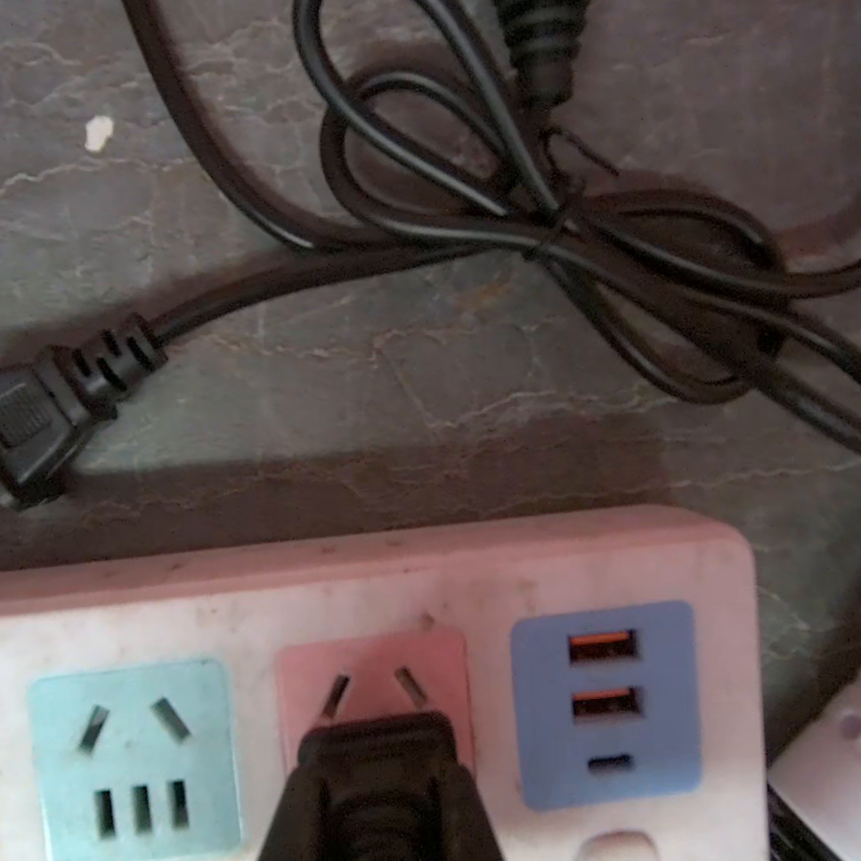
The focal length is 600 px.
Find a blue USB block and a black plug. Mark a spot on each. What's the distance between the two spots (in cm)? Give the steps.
Blue USB block: pixel (603, 669), depth: about 10.9 cm
Black plug: pixel (20, 417), depth: about 11.4 cm
Difference across the image: about 11.7 cm
Depth difference = 11.4 - 10.9 = 0.5 cm
Straight-line distance = sqrt(difference across the image^2 + depth difference^2) = sqrt(11.7^2 + 0.5^2) = 11.7 cm
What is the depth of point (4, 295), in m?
0.127
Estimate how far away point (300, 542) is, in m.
0.128
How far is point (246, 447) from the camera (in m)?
0.132
